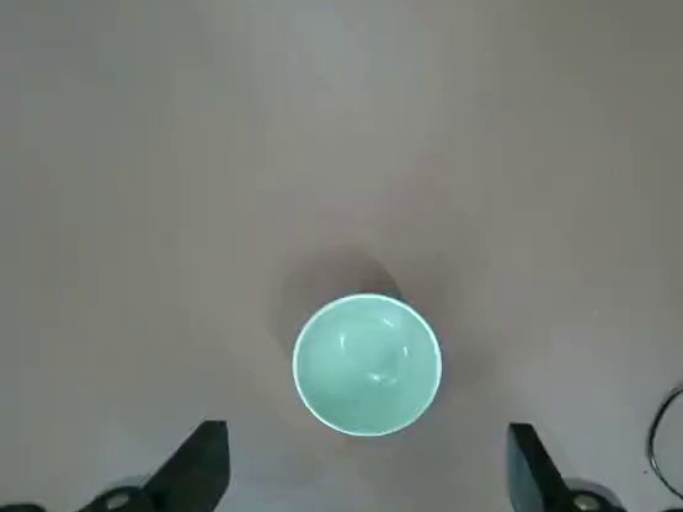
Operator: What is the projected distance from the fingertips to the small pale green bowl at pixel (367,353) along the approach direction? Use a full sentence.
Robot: Along the gripper's pointing direction, the small pale green bowl at pixel (367,353) lies ahead of the fingertips by 26.5 centimetres.
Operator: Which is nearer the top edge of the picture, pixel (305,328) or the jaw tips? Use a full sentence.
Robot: Pixel (305,328) is nearer the top of the picture than the jaw tips.
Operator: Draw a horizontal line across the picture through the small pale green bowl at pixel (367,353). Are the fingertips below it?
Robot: Yes.
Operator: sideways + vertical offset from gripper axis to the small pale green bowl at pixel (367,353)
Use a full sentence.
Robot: Aligning the claw with the small pale green bowl at pixel (367,353) in the gripper frame takes 2.2 centimetres to the left and 5.3 centimetres down.
